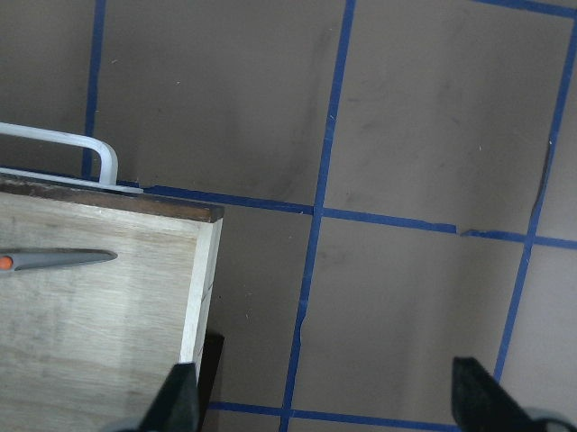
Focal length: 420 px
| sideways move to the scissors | 8.9 inches left. |
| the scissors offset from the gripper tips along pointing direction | 6.4 inches. |
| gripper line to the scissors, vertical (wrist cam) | 0.3 inches up. |
